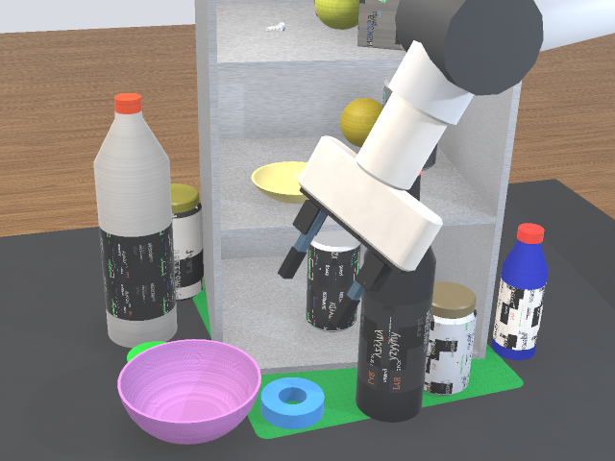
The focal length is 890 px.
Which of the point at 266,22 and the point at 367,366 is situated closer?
the point at 367,366

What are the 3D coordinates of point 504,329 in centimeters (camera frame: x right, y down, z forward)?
(24.2, 12.2, 109.1)

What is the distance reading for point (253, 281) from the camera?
1246 millimetres

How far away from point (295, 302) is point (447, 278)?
209 millimetres

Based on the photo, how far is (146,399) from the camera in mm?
982

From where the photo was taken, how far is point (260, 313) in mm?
1170

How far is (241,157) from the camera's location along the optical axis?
1164 millimetres

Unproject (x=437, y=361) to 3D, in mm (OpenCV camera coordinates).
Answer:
(147, 148, 1006)

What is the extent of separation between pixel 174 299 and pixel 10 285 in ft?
0.904

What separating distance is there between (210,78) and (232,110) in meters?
0.316

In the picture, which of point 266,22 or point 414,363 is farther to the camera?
point 266,22

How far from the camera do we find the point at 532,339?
109.4cm

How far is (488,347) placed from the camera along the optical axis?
1126 millimetres

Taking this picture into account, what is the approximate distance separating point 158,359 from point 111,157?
0.236m

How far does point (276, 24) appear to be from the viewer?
1.044 meters

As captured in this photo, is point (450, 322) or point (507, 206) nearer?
point (450, 322)

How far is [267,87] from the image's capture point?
1.203m
